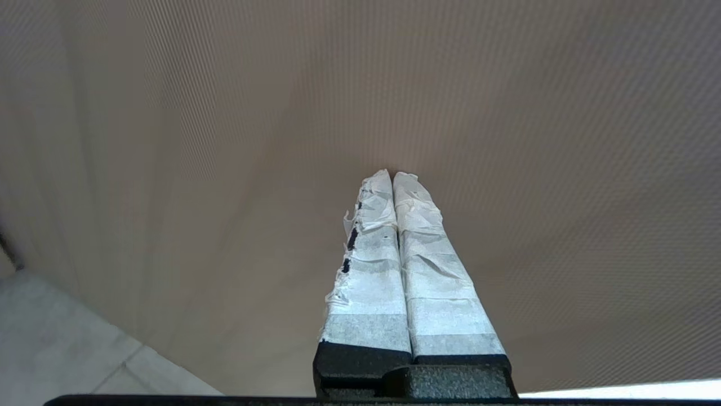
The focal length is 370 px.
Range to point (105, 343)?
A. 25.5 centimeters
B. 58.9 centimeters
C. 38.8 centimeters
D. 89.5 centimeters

B. 58.9 centimeters

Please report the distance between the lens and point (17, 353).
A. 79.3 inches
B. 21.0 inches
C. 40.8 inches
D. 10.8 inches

B. 21.0 inches

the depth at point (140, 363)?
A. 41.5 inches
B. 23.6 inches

B. 23.6 inches

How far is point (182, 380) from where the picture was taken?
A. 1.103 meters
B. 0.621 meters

B. 0.621 meters

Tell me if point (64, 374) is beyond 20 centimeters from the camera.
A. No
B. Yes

B. Yes

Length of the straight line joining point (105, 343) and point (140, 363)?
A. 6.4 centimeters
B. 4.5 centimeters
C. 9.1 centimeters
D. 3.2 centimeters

A. 6.4 centimeters

